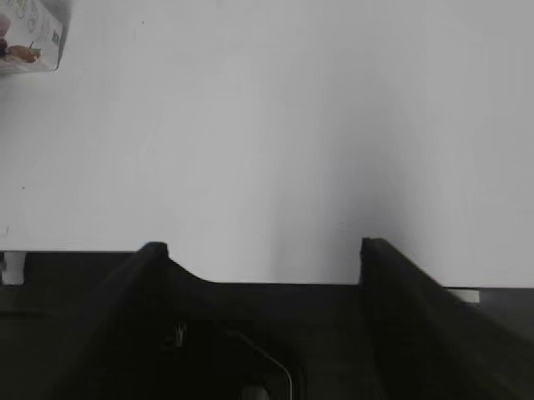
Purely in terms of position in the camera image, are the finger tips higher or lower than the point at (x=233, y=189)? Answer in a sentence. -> In the camera image, the finger tips appear lower than the point at (x=233, y=189).
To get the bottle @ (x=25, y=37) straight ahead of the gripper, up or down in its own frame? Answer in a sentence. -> To aim directly at the bottle @ (x=25, y=37), the end effector must shift, in its own frame, up.
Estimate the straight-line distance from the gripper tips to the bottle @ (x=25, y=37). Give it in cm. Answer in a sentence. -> Right now, the bottle @ (x=25, y=37) is 32.3 centimeters from the gripper tips.
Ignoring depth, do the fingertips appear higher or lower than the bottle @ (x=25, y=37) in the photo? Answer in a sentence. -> The fingertips are lower in the photo.
